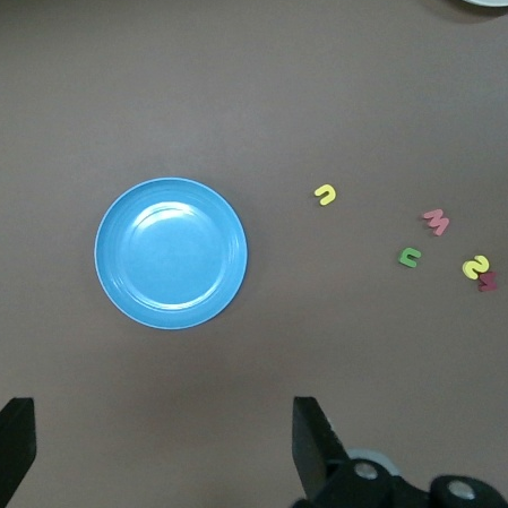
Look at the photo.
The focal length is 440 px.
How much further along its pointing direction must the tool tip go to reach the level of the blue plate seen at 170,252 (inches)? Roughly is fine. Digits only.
17

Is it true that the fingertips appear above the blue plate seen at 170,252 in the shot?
no

